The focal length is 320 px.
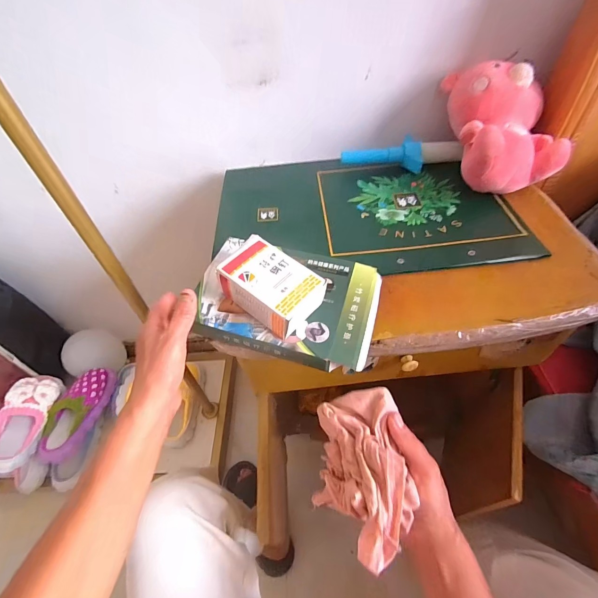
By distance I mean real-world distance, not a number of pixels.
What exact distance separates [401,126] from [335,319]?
493mm

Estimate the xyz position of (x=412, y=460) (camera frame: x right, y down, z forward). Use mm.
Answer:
(113, 161, 305)

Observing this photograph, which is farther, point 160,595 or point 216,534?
point 216,534

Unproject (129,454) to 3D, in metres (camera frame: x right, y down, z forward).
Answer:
(-0.154, 0.143, 0.283)

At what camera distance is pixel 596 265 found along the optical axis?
42.4cm

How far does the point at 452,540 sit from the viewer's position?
0.280 metres

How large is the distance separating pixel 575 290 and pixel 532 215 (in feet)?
0.479

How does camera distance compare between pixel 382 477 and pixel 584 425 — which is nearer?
pixel 382 477

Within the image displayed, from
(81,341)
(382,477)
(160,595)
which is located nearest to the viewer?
(382,477)

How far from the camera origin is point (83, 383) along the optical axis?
838 millimetres

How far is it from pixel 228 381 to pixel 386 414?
2.449 feet

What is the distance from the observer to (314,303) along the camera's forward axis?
1.298 feet

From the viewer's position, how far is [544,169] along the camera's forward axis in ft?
1.601

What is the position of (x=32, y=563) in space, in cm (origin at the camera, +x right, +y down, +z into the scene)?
(-20.9, 20.8, 23.8)

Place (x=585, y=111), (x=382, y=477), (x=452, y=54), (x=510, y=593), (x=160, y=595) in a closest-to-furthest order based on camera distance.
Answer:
(x=382, y=477), (x=160, y=595), (x=510, y=593), (x=585, y=111), (x=452, y=54)

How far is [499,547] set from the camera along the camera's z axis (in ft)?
1.632

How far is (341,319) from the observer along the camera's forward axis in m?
0.389

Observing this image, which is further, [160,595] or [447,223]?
[447,223]

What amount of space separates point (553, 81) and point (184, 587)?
2.917ft

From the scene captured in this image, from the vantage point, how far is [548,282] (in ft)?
1.376

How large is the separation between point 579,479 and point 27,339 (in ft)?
4.150

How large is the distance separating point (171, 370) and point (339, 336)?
0.187m

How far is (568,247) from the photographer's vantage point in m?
0.443
